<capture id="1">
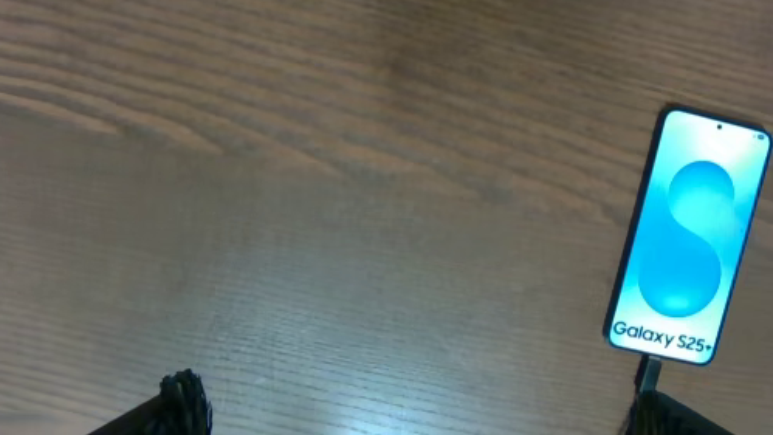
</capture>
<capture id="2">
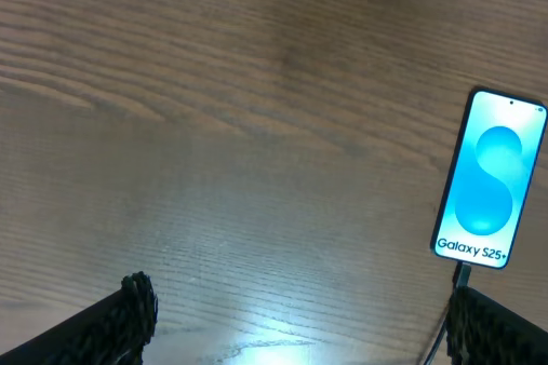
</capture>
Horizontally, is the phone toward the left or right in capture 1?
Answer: right
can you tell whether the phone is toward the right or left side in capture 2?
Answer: right
